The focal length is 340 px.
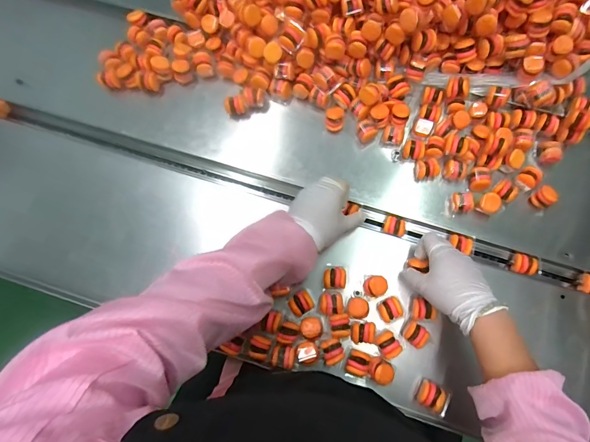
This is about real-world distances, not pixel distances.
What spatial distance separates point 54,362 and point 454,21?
2.003ft

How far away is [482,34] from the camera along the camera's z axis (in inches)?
18.25

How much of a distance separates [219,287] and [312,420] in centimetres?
16.2

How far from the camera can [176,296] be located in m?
0.35

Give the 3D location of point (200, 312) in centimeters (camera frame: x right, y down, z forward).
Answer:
(-9.0, 9.0, 34.0)

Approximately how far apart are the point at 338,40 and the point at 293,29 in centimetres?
7.1

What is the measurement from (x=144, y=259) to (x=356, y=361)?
361 mm

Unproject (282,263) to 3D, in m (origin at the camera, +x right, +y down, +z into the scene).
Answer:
(-0.013, 0.050, 0.398)

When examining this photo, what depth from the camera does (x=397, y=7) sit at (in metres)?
0.47

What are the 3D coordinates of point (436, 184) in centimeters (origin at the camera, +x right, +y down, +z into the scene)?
(23.2, -5.9, 52.7)

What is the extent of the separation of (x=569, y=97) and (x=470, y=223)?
0.828 feet

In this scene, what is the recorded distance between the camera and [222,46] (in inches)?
23.15

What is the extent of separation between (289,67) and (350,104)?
0.11 meters

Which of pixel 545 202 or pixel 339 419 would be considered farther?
pixel 545 202

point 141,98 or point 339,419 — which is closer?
point 339,419

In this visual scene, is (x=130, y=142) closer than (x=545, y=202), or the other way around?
(x=545, y=202)

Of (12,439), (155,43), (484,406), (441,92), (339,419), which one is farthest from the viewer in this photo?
(155,43)

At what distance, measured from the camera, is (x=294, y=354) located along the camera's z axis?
0.46m

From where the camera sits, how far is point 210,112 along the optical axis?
58.4 centimetres

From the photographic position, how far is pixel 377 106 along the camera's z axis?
1.717 ft

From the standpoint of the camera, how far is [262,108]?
57.4 centimetres

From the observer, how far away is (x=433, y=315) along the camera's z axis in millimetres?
448

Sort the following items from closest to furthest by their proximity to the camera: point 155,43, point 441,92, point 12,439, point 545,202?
point 12,439, point 545,202, point 441,92, point 155,43
